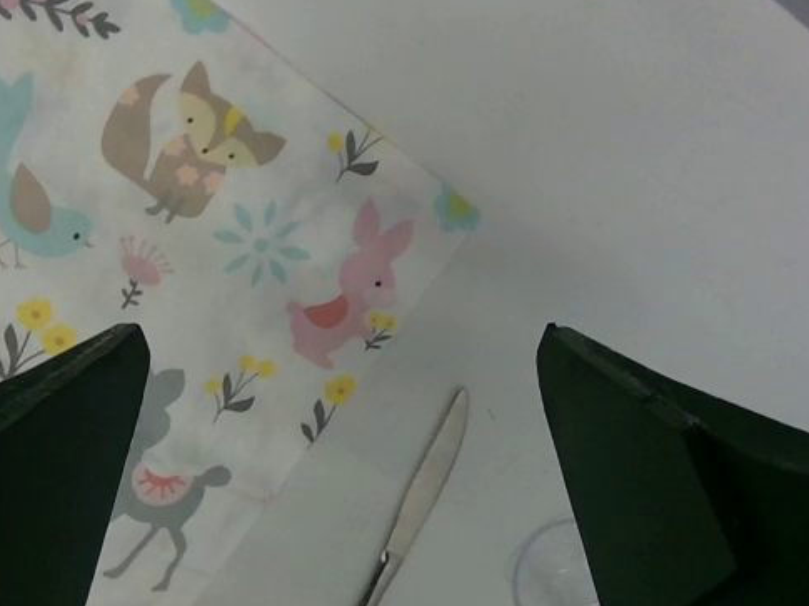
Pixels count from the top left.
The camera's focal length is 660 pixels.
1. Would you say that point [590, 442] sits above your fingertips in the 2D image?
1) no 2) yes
1) no
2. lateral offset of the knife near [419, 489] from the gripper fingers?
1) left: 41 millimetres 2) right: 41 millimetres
2) right: 41 millimetres
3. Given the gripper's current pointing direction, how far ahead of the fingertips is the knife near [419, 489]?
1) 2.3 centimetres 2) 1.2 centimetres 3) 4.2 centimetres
3) 4.2 centimetres
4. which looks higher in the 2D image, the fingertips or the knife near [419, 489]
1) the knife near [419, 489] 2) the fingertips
2) the fingertips
